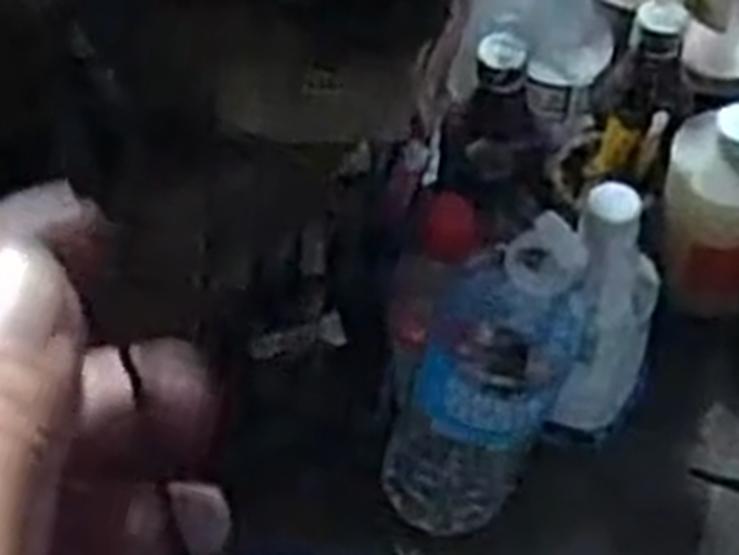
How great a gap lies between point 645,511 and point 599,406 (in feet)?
0.227

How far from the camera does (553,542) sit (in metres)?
0.880

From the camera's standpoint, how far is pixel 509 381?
2.456 ft

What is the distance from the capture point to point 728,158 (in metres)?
0.882

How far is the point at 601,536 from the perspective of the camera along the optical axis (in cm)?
88.5

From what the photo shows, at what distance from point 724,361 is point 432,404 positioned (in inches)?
10.19

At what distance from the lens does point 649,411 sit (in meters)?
0.933

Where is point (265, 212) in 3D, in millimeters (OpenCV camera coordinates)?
(-50, -31, 728)

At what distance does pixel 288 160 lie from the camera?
70.5 cm

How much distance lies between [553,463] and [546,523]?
45 mm

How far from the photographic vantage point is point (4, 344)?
203 mm

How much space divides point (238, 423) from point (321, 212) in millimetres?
177

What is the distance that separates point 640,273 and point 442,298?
0.119 meters

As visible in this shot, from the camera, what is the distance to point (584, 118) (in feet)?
3.106

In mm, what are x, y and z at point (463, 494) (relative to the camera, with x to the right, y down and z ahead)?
(55, 127, 876)

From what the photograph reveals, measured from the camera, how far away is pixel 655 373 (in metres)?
0.935

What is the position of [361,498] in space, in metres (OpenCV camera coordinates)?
(-0.004, 0.129, 0.873)
